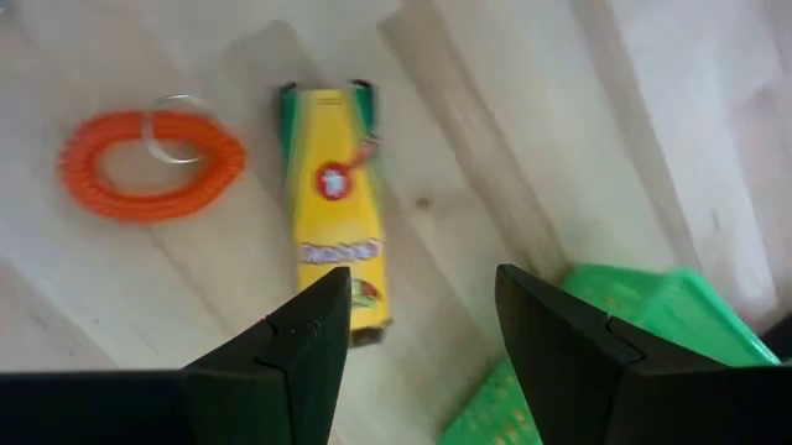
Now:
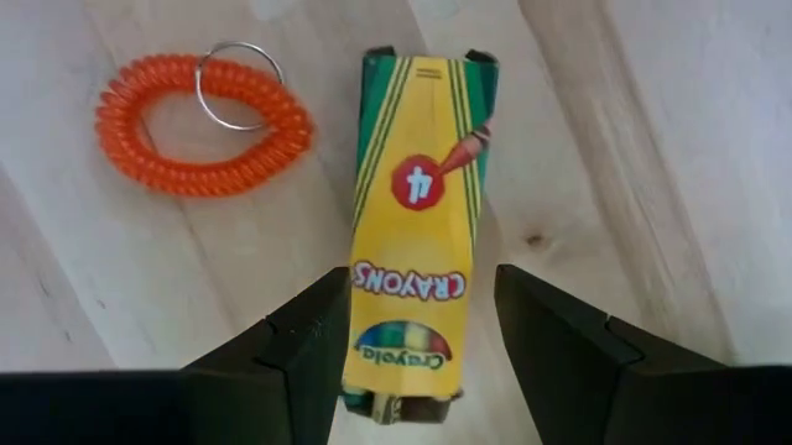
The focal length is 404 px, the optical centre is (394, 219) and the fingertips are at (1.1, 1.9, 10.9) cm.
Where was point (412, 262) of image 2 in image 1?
[339, 237]
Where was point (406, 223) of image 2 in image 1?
[330, 211]
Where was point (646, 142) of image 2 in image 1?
[489, 123]
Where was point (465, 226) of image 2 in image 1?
[373, 206]
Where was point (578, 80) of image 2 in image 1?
[435, 87]
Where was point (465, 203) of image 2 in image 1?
[370, 189]
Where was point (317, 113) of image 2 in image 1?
[244, 138]
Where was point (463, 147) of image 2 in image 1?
[361, 151]
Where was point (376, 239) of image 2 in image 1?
[311, 226]
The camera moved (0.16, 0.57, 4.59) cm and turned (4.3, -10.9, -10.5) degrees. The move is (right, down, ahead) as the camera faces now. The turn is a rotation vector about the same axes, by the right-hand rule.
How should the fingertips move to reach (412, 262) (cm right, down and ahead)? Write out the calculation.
Same point in image 1: (339, 237)
Lens distortion: small
Corrected for the turn = (339, 237) rotated by (-4.3, 10.9, 10.5) degrees = (411, 264)
Parallax in y = 264 - 262 = 2 px, too small to triangulate
Estimated depth: about 11.1 cm
Right of the camera = (x - centre x) * depth / focal length = (412 - 394) * 11.1 / 404 = 0.5 cm
Down from the camera = (y - centre y) * depth / focal length = (262 - 219) * 11.1 / 404 = 1.2 cm
Offset = (right, down, depth) - fingertips = (0.5, 1.2, 11.1) - (1.1, 1.9, 10.9) = (-0.6, -0.7, 0.2) cm
Between the fingers? yes
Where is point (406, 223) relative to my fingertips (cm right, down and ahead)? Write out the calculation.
Same point in image 1: (330, 211)
Lens distortion: small
Corrected for the turn = (330, 211) rotated by (-4.3, 10.9, 10.5) degrees = (407, 237)
Parallax in y = 237 - 223 = 14 px
Pixels from centre = 237 - 219 = 18 px
Depth = (focal length * move down - pixels from centre * move ahead) / parallax = (404 * 0.57 - 18 * 4.59) / 14 = (230.28 - 82.62) / 14 = 147.66 / 14 = 10.5 cm
Right of the camera = (x - centre x) * depth / focal length = (406 - 394) * 10.5 / 404 = 0.3 cm
Down from the camera = (y - centre y) * depth / focal length = (223 - 219) * 10.5 / 404 = 0.1 cm
Offset = (right, down, depth) - fingertips = (0.3, 0.1, 10.5) - (1.1, 1.9, 10.9) = (-0.8, -1.8, -0.4) cm
Between the fingers? maybe
